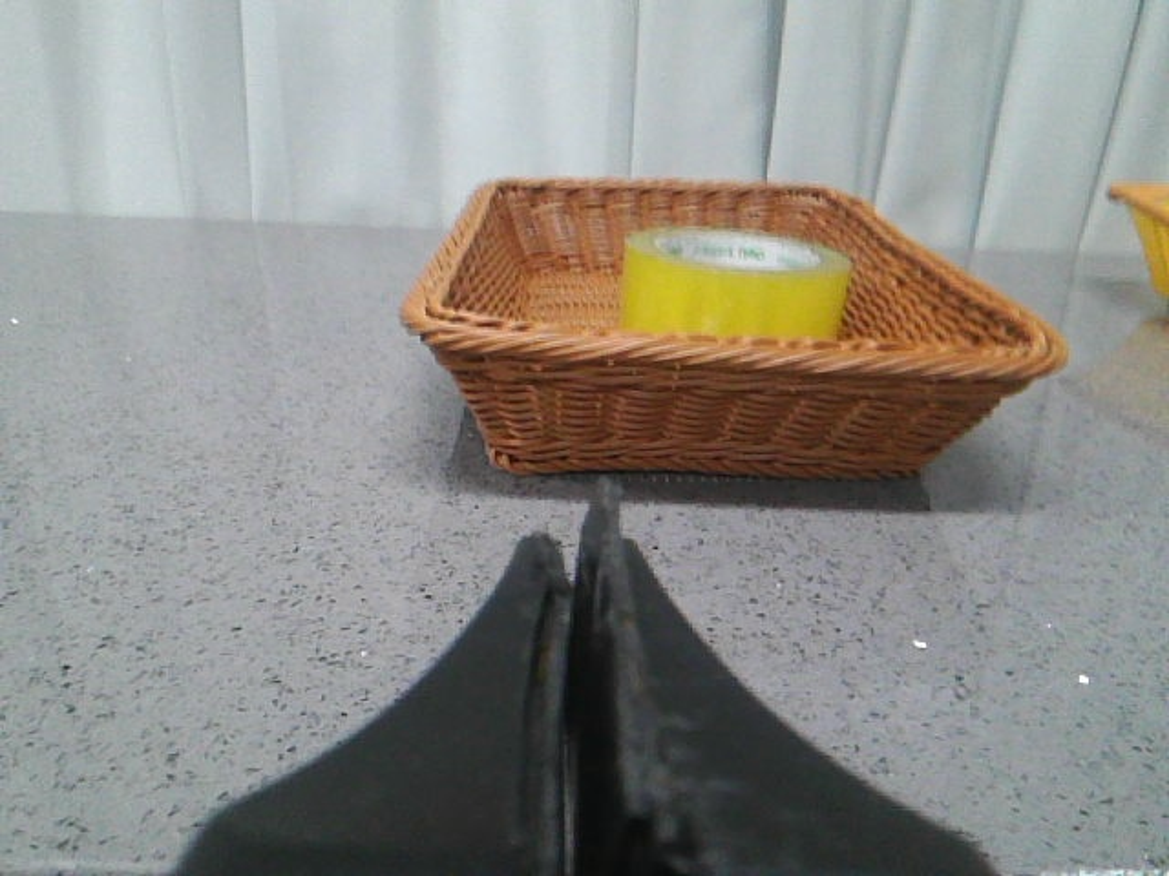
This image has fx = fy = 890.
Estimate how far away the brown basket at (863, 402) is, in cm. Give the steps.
Actual size ≈ 23.6 cm
Opposite edges: (406, 323), (1058, 334)
Size in the image = √((1058 − 406)² + (334 − 323)²) = 652 px
Depth = focal length × actual size ÷ size in the image = 890 × 23.6 ÷ 652 = 32.2 cm
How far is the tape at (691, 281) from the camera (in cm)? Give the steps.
Actual size ≈ 10.4 cm
Opposite edges: (623, 277), (845, 288)
Size in the image = √((845 − 623)² + (288 − 277)²) = 222 px
Depth = focal length × actual size ÷ size in the image = 890 × 10.4 ÷ 222 = 41.7 cm
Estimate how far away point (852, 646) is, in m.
0.262
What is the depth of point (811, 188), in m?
0.601
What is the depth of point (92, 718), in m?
0.224
